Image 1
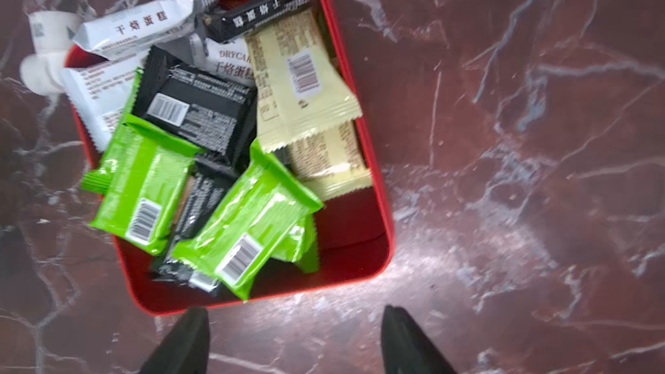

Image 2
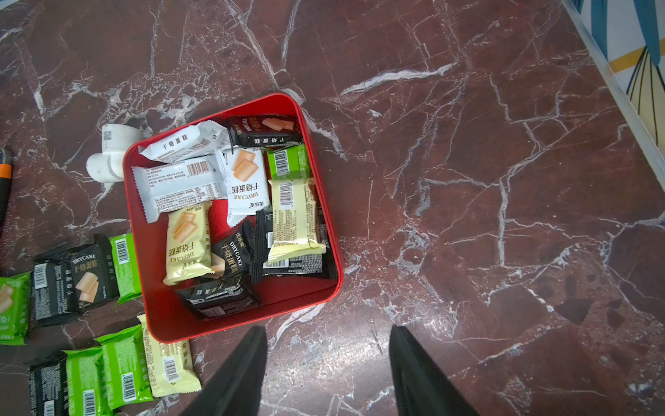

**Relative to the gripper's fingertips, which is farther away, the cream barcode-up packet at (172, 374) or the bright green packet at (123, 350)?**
The bright green packet

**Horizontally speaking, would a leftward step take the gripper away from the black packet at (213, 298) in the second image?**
No

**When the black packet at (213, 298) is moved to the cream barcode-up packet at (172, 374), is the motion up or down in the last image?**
Down

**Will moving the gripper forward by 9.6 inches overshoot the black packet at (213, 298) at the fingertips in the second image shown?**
Yes

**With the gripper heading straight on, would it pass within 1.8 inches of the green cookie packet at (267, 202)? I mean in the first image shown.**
Yes

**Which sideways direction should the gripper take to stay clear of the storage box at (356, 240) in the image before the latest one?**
Left

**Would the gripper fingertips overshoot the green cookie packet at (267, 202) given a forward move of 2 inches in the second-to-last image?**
No

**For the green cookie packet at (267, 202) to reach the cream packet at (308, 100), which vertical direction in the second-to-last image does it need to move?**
Up

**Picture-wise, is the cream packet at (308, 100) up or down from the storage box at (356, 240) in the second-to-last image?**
Up

